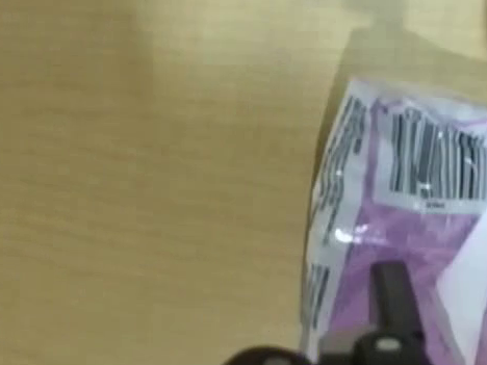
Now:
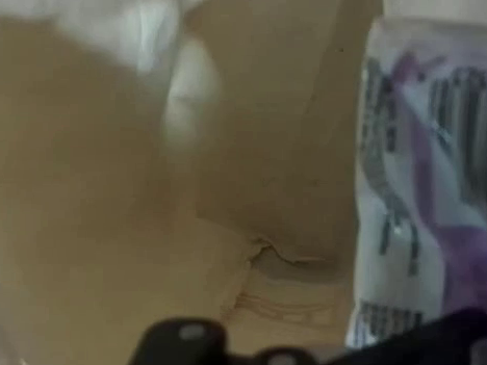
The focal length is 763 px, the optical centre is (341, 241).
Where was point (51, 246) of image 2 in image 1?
out of view
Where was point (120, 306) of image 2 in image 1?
out of view
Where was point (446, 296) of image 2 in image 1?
moved
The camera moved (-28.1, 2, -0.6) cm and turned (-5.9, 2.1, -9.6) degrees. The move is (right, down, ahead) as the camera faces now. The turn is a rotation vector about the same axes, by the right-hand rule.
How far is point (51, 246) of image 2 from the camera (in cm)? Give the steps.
Same point in image 1: out of view, so can't triangulate
Depth by eye ≈ 35.4 cm
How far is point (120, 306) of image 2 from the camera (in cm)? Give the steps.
Same point in image 1: out of view, so can't triangulate
Depth by eye ≈ 39.2 cm
